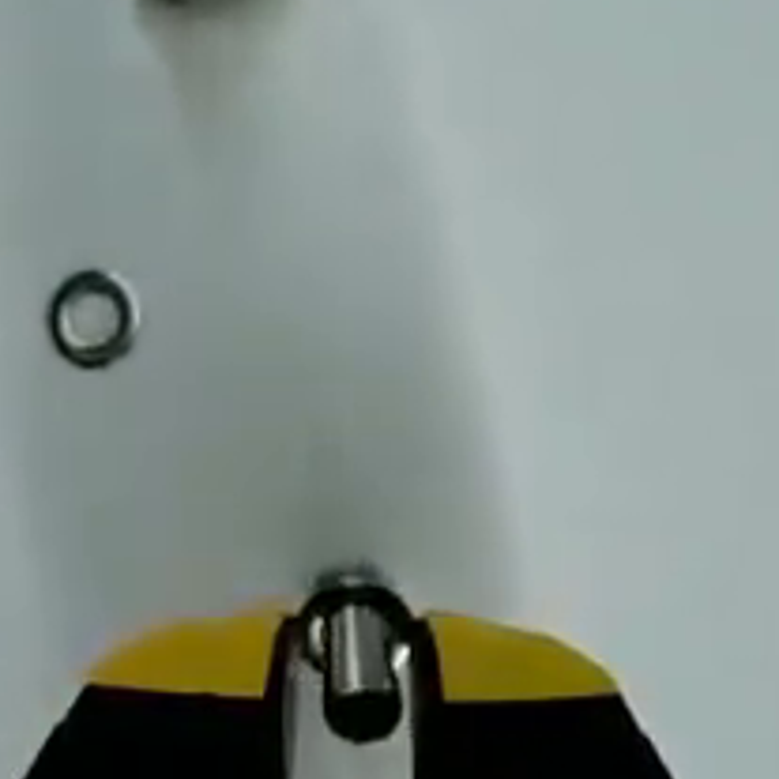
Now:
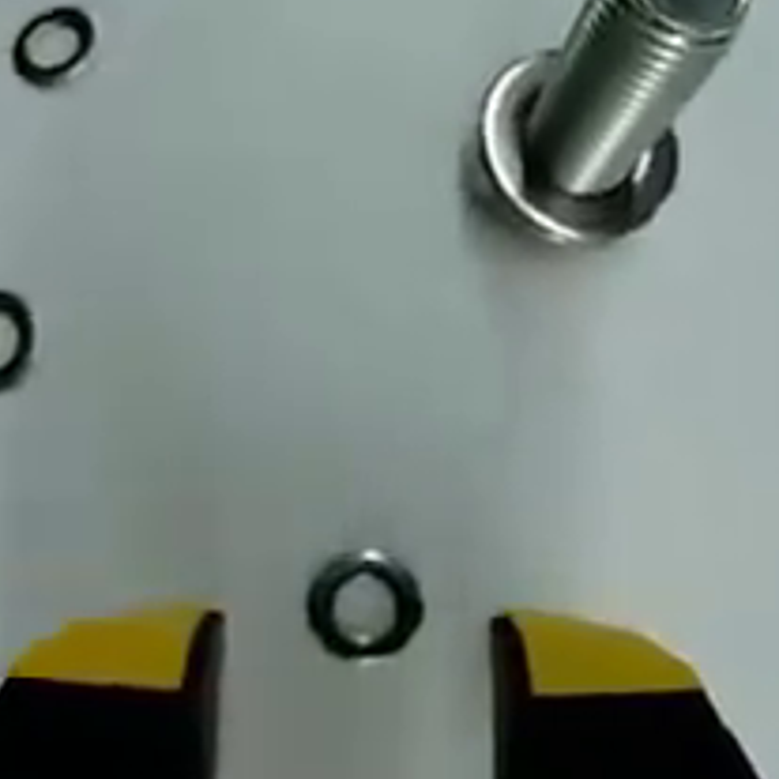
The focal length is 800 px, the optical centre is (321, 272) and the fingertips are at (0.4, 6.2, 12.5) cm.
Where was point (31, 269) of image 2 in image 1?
out of view
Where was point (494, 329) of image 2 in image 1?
[170, 81]
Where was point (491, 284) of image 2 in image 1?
[165, 48]
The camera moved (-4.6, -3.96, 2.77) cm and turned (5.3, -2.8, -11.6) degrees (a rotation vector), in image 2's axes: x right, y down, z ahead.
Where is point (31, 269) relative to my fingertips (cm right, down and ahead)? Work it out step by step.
In image 1: out of view, so can't triangulate
Estimated depth ≈ 14.4 cm
Right of the camera ≈ -5.5 cm
Down from the camera ≈ -0.1 cm
From the fingertips = (right, down, depth) - fingertips = (-5.5, -0.1, 14.4) - (0.4, 6.2, 12.5) = (-5.9, -6.3, 1.9) cm
Between the fingers? no
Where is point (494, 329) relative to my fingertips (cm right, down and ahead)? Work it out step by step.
In image 1: (170, 81)
Lens distortion: small
With the camera's turn undone = (170, 81) rotated by (-5.3, 2.8, 11.6) degrees = (245, 137)
Disparity in x = 245 - 494 = -249 px
Pixels from centre = 245 - 321 = -76 px
Depth = (focal length × move right - pixels from centre × move ahead) / disparity = (800 × (-4.6) - (-76) × 2.77) / (-249) = (-3680 - (-210.52)) / (-249) = -3469.48 / (-249) = 13.9 cm
Right of the camera = (x - centre x) × depth / focal length = (494 - 321) × 13.9 / 800 = 3.0 cm
Down from the camera = (y - centre y) × depth / focal length = (329 - 272) × 13.9 / 800 = 1.0 cm
From the fingertips = (right, down, depth) - fingertips = (3.0, 1.0, 13.9) - (0.4, 6.2, 12.5) = (2.6, -5.2, 1.4) cm
Between the fingers? no
